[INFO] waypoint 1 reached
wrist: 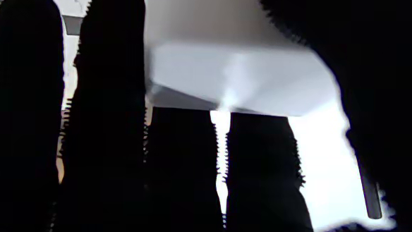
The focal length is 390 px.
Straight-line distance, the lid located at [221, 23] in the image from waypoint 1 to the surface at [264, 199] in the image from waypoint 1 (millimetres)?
62 mm
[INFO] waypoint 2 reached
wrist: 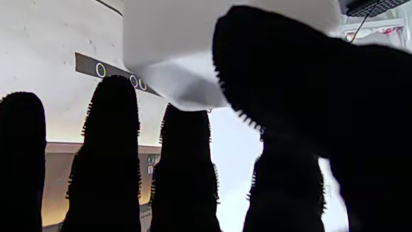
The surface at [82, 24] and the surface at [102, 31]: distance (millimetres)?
Best guess: 56 mm.
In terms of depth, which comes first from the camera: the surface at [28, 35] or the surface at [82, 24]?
Should be the surface at [28, 35].
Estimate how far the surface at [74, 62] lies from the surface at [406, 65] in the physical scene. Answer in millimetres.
Around 657 mm, point to point.
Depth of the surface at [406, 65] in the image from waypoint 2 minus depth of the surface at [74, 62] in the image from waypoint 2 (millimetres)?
About -597 mm.
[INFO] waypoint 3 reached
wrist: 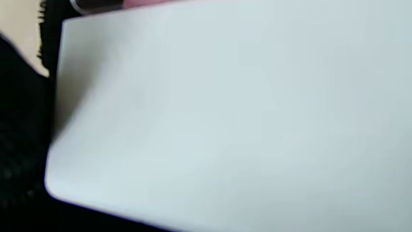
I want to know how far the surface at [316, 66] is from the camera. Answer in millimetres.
The surface at [316, 66] sits about 57 mm away.
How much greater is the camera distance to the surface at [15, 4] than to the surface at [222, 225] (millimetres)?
Roughly 412 mm farther from the camera.
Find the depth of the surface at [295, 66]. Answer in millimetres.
The surface at [295, 66] sits about 58 mm away.
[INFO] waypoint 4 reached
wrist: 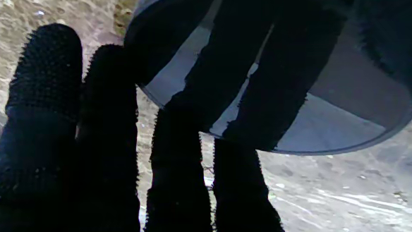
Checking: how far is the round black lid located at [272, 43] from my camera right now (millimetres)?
Looks like 105 mm.
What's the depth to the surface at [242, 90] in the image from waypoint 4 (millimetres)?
Around 125 mm.
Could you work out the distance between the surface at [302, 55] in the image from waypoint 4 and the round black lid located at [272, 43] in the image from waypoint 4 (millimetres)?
About 9 mm, straight-line.
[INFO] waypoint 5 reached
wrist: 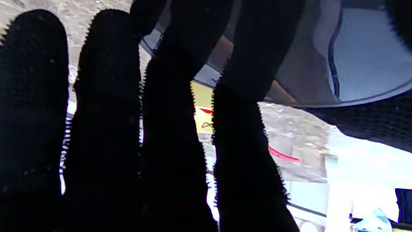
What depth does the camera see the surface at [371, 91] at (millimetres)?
Around 119 mm.
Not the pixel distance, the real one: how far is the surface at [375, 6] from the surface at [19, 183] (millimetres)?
I get 89 mm.
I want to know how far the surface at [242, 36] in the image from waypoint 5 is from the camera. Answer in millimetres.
106 mm.
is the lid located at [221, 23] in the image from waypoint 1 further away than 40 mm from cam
Yes
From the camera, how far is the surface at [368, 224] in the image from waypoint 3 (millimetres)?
Its depth is about 53 mm.
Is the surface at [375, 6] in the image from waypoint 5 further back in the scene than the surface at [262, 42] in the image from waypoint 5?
No
